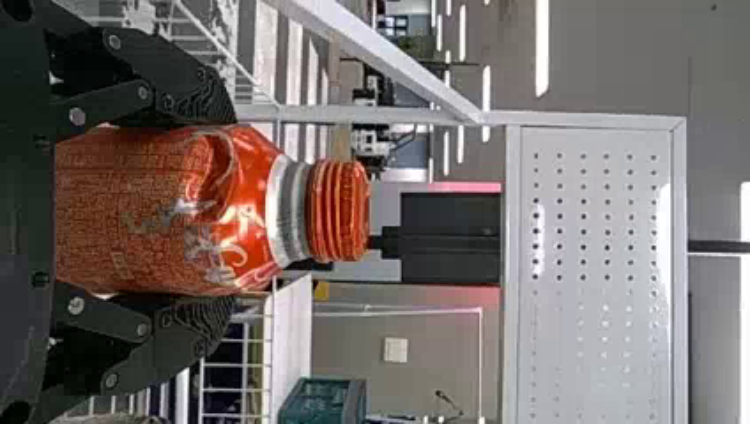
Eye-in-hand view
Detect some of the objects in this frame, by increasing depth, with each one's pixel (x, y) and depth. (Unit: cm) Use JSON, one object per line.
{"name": "white perforated metal panel", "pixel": [591, 281], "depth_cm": 39.7}
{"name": "green plastic crate", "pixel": [312, 400], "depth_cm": 126.5}

